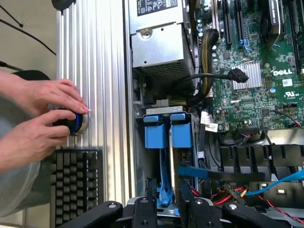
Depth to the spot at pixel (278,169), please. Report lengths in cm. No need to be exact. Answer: Around 23 centimetres.
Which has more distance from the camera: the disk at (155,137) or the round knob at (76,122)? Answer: The round knob.
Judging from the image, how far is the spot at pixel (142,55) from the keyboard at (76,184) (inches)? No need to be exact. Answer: Around 12 inches.
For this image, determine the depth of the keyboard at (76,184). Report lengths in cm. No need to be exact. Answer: Around 39 centimetres.
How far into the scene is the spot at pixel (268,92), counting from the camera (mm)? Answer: Around 310 millimetres.
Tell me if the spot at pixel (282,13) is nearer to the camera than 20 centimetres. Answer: Nope.
